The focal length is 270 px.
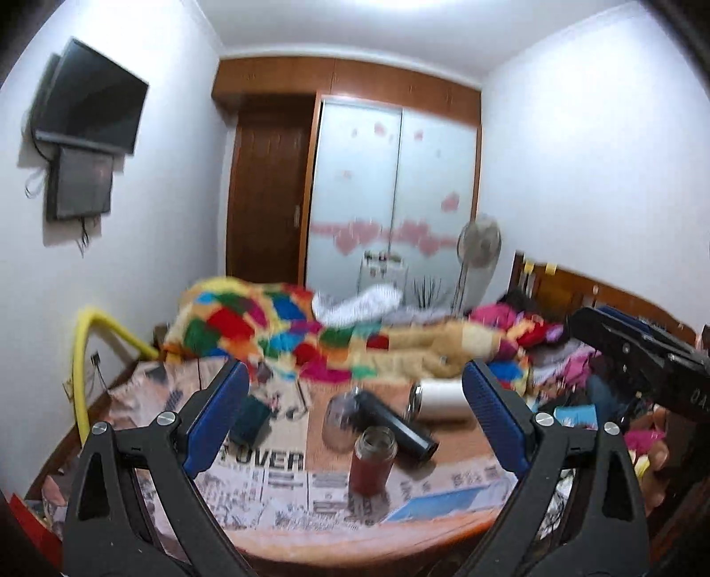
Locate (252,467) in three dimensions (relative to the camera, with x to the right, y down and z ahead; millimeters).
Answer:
(-173, 305, 361)

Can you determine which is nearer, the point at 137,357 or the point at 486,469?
the point at 486,469

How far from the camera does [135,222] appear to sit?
1191mm

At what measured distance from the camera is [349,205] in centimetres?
223.1

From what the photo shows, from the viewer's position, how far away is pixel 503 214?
1885 mm

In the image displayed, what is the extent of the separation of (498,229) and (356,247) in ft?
3.89

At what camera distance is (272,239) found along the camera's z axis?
2.82 metres

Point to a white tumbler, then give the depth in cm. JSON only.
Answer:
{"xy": [439, 400], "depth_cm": 48.4}

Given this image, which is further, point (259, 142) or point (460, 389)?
point (259, 142)

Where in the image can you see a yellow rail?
[79, 357]

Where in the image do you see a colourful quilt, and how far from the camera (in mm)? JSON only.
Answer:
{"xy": [275, 333], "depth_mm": 1019}

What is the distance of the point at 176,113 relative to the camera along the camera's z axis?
1.34 metres

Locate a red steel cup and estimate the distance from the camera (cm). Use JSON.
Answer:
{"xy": [372, 460], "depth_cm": 30.3}

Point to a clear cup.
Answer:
(340, 422)

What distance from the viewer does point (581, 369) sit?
2.563 feet

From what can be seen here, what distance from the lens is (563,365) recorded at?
952mm

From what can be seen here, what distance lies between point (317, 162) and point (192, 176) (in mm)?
1092

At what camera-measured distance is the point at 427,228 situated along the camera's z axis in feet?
7.63

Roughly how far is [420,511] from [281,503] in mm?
212

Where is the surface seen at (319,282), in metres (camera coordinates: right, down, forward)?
(-0.311, -0.034, 2.363)

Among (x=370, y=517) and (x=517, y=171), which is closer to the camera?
(x=370, y=517)

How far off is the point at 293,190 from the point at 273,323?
2.04 m

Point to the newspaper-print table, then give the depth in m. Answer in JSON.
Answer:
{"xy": [284, 502], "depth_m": 0.305}
